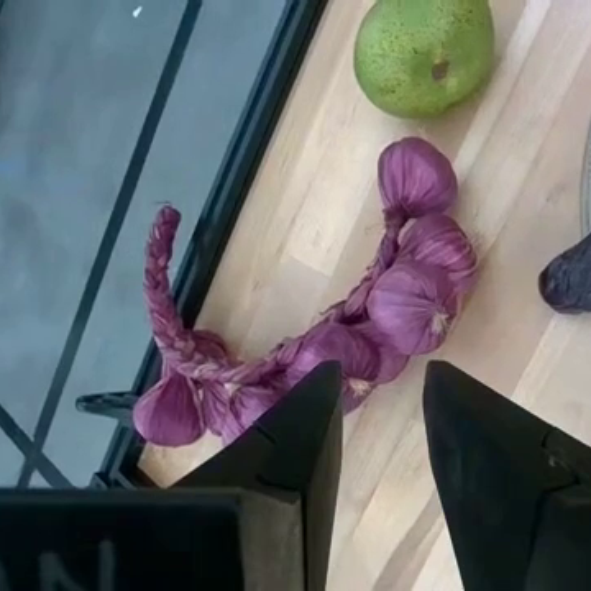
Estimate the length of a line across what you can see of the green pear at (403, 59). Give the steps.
Real size ≈ 8.2 cm
Opposite edges: (353, 59), (494, 59)
Size in the image = 494 - 353 = 141 px
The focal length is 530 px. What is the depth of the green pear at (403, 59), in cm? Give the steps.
Distance from the camera = focal length × real size / size in the image = 530 × 8.2 / 141 = 30.8 cm
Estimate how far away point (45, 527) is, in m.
0.034
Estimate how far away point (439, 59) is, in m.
0.291
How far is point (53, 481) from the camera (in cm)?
196.9
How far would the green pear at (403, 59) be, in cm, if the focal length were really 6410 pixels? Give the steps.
Distance from the camera = focal length × real size / size in the image = 6410 × 8.2 / 141 = 372.8 cm
